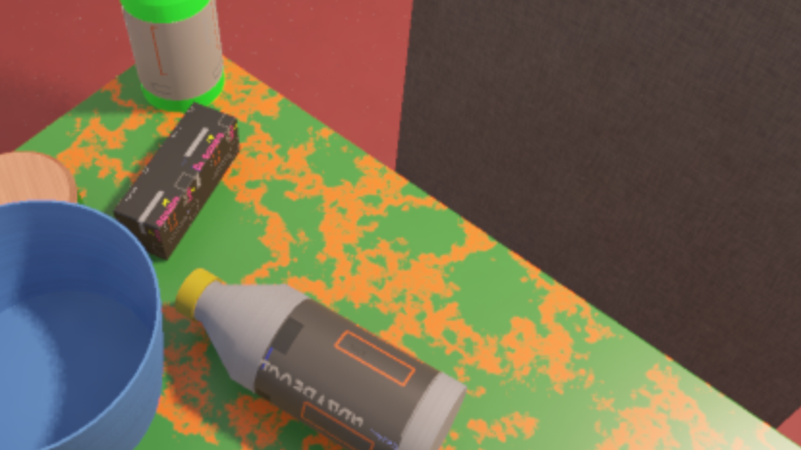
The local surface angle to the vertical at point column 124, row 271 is 8°.
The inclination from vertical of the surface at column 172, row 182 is 90°.
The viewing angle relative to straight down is 33°.
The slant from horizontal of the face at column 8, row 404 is 0°.
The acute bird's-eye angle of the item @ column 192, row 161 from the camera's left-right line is 68°.
